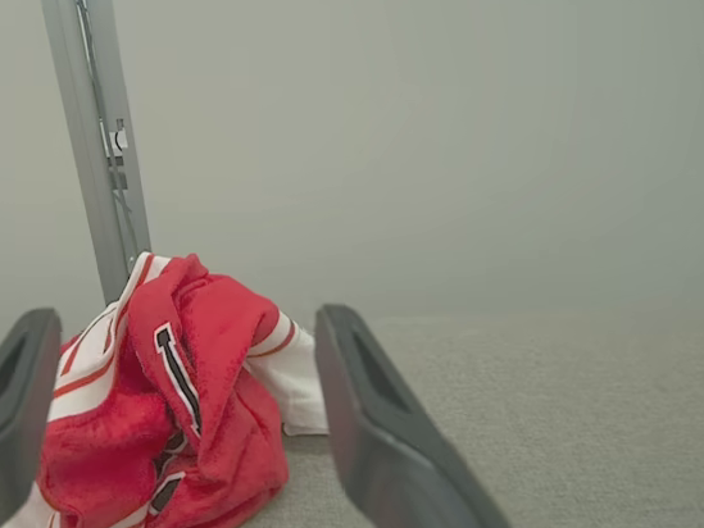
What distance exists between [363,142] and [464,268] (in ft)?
0.630

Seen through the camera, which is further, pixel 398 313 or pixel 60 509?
pixel 398 313

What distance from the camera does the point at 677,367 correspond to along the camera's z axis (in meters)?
0.444

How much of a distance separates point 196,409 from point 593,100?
0.604 m

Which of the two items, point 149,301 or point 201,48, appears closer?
point 149,301

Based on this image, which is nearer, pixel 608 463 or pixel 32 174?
pixel 608 463

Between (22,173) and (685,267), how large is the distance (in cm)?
77.1

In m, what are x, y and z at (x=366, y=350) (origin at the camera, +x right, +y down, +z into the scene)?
(0.002, 0.013, 0.097)

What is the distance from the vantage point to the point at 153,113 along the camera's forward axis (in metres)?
0.712

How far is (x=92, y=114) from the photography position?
2.300 feet

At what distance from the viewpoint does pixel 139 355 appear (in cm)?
28.5

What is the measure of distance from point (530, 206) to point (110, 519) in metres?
0.630

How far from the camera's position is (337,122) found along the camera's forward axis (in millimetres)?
730

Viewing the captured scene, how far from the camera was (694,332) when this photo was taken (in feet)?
1.616

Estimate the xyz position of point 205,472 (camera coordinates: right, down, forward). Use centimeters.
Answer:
(-6.0, 8.8, 26.1)

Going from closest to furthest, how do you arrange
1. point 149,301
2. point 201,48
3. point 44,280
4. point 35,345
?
point 35,345
point 149,301
point 201,48
point 44,280

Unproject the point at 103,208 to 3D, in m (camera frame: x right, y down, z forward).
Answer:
(-0.303, -0.070, 0.742)

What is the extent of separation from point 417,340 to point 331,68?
1.169 feet

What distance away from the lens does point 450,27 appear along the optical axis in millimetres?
701

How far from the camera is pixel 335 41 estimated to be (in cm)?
69.8

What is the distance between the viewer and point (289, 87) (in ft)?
2.336

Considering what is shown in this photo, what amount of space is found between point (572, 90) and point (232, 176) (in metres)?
0.366

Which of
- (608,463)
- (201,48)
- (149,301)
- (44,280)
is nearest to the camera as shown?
(149,301)
